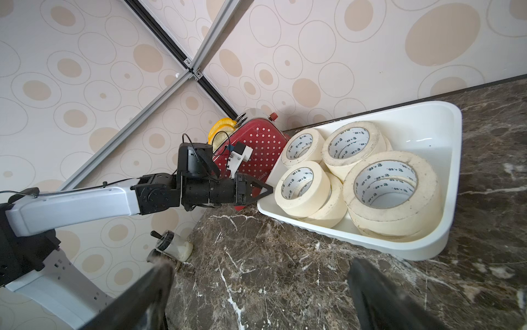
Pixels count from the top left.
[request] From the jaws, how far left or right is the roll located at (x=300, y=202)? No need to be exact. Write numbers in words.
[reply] Seven centimetres right.
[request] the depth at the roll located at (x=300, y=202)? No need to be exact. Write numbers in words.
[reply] Thirty-four centimetres.
